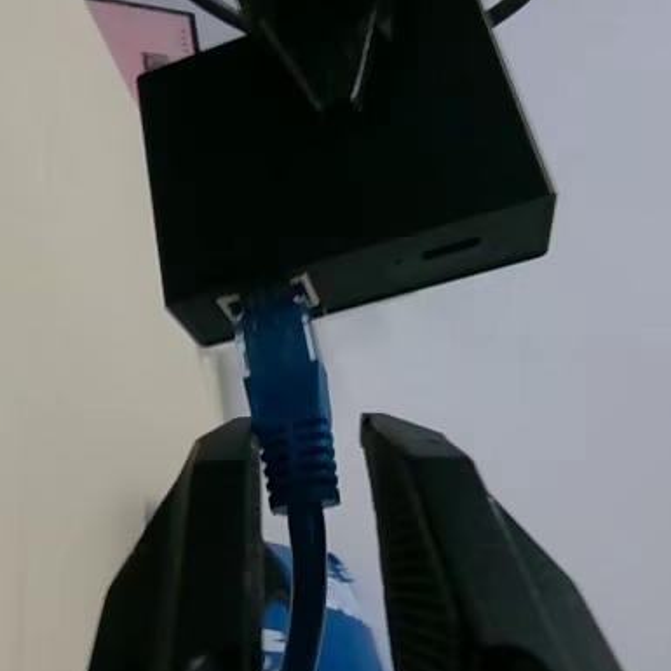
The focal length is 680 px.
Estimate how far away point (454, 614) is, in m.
0.060
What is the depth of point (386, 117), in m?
0.107
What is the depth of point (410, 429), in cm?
9.2
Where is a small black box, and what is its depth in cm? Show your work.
Location: (412, 192)
Endpoints: (155, 216), (517, 100)
Size in pixels = sqrt((517 - 155)**2 + (216 - 100)**2) = 380 px
True size ~ 6.1 cm
Depth = focal length * true size / size in pixels = 680 * 6.1 / 380 = 10.9 cm
